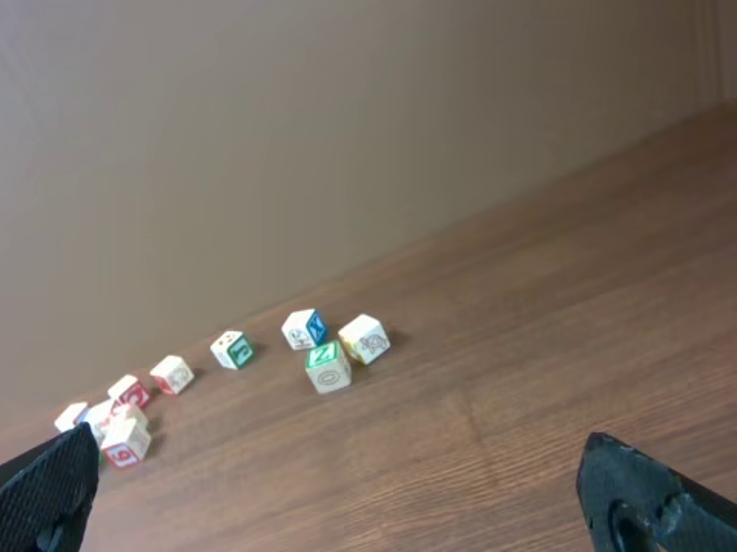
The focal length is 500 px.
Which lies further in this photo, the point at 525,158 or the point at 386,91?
the point at 525,158

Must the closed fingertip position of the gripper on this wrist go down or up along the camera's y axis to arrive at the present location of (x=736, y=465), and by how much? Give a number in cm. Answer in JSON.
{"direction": "down", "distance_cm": 5.9}

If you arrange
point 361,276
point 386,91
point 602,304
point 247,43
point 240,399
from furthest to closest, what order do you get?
1. point 361,276
2. point 386,91
3. point 247,43
4. point 240,399
5. point 602,304

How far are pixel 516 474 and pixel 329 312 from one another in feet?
1.013

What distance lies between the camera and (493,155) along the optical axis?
611 millimetres

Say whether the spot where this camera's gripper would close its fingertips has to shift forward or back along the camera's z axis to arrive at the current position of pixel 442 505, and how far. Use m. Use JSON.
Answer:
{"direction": "forward", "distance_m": 0.203}

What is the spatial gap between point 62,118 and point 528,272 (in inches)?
20.17

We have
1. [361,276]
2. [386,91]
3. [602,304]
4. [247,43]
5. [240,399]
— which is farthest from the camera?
[361,276]

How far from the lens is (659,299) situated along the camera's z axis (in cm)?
37.8

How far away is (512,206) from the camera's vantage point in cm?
61.7

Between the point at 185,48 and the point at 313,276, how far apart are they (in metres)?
0.299

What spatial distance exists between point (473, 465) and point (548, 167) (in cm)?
43.2

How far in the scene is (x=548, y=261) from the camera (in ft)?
1.583

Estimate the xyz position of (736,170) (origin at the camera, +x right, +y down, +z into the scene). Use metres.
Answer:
(0.348, -0.100, 0.488)

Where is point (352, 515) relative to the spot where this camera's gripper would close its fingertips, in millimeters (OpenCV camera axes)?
(-5, 118, 221)

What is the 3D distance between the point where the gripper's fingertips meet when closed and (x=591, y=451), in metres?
0.047

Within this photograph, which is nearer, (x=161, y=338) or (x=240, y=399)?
(x=240, y=399)

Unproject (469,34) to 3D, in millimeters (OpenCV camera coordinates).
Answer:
(110, -266, 551)

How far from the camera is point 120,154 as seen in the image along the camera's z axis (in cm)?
54.1

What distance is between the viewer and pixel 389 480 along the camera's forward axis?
12.93 inches

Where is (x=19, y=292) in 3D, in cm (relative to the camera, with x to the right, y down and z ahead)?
(-43.0, 2.0, 58.5)

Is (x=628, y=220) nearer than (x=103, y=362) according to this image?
Yes

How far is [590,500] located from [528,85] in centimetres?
57.5

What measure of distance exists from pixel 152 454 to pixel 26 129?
1.224ft

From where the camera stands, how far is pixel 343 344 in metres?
0.472

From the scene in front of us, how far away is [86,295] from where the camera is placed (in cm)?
59.9

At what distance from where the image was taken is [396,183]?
605 mm
